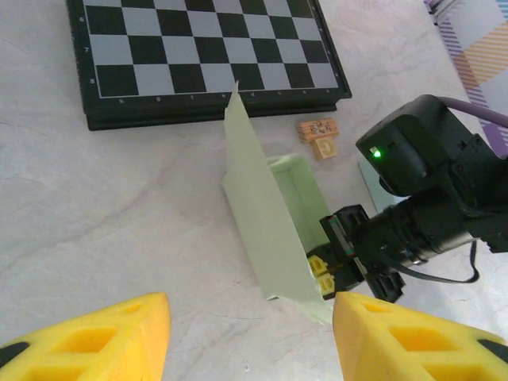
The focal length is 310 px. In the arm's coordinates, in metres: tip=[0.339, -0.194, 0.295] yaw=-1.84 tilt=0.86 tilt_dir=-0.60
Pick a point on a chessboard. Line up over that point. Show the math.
Chessboard: at (207, 48)
Spot straight below the gripper: (162, 305)
Gap right in the picture ≈ 0.025 m
Gap up in the picture ≈ 0.309 m
Picture right, in the arm's axes = (cos(yaw), sin(yaw)) = (cos(-1.84), sin(-1.84)) = (-0.266, -0.964)
Picture up, in the arm's axes = (-sin(yaw), cos(yaw)) = (0.964, -0.266)
Move = gap right · picture right + gap up · picture up = 0.025 · (-0.266, -0.964) + 0.309 · (0.964, -0.266) = (0.291, -0.106) m
Target = tip + move = (0.339, -0.194) + (0.291, -0.106) = (0.630, -0.300) m
Distance to move = √(0.291² + (-0.106)²) = 0.310 m
Already lined up (within 0.02 m)? 0.310 ≥ 0.02, so no
